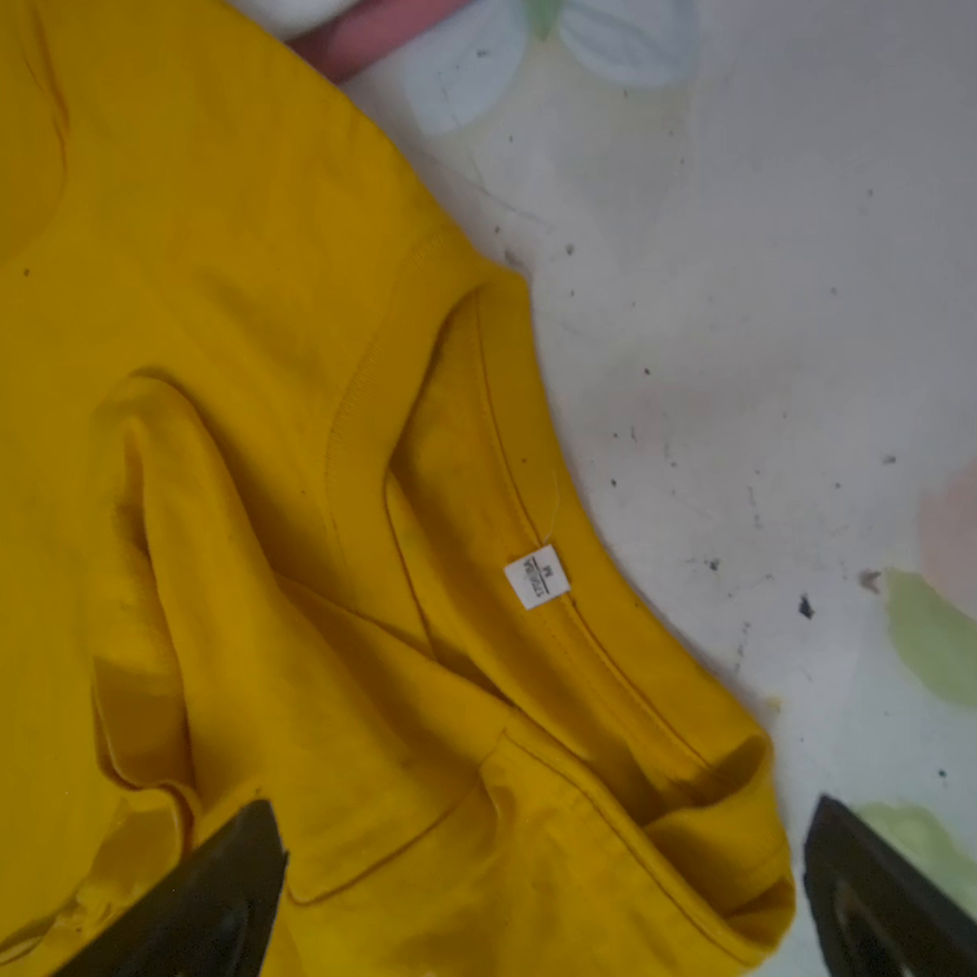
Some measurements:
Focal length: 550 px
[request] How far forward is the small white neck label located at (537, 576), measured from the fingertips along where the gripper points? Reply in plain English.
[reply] Measured along the approach axis, the fingertips are short of the small white neck label located at (537, 576) by 7.6 cm.
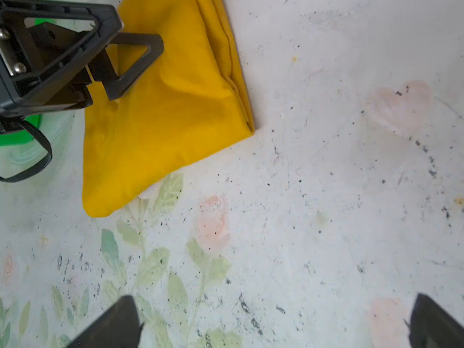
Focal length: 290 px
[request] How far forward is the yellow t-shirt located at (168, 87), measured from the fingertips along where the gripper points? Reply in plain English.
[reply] Measured along the approach axis, the fingertips are short of the yellow t-shirt located at (168, 87) by 20.9 cm.
